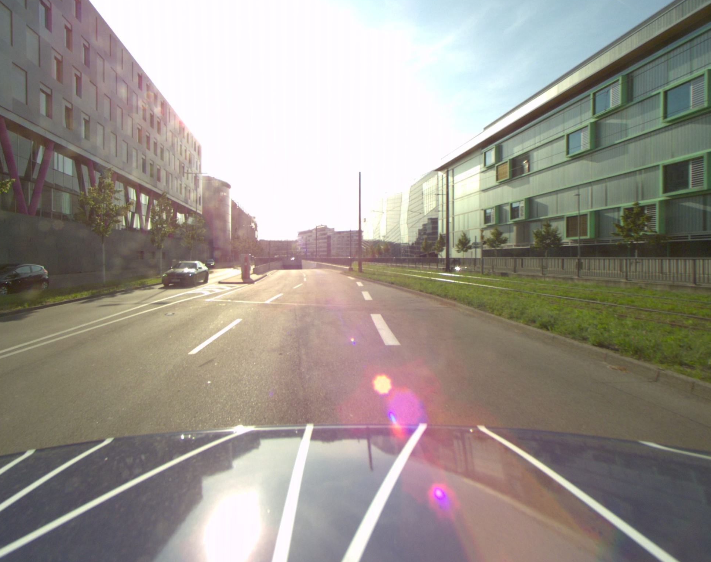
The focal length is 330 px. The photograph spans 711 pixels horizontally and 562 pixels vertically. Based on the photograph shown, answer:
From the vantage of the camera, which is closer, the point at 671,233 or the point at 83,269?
the point at 83,269

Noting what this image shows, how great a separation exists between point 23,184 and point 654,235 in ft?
179

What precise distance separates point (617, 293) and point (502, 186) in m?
53.2

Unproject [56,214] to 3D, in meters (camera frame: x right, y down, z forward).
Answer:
(-28.00, -6.12, 27.23)

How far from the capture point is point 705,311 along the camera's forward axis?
9.87 meters

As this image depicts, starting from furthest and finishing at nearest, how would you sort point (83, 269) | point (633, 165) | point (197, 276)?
point (633, 165) → point (83, 269) → point (197, 276)

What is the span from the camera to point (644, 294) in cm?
1369

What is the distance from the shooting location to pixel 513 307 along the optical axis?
886 cm

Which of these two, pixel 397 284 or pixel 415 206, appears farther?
pixel 415 206

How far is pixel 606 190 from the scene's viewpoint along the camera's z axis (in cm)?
4318

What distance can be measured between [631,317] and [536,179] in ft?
170

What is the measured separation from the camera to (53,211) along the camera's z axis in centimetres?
2655

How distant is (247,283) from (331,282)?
6195mm

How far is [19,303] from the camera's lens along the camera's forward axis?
10.8 metres

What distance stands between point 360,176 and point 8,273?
2530 centimetres

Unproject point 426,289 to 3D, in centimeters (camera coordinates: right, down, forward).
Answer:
(258, 27, 1337)

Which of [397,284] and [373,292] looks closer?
[373,292]

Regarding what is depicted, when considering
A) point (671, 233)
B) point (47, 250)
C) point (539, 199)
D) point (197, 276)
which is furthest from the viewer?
point (539, 199)

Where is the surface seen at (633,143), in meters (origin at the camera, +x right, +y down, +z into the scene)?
(29.46, -15.01, 39.68)

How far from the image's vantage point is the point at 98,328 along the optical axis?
7514 mm

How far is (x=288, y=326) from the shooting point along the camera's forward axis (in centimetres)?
786

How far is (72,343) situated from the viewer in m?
6.08

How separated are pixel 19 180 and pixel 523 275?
119 feet
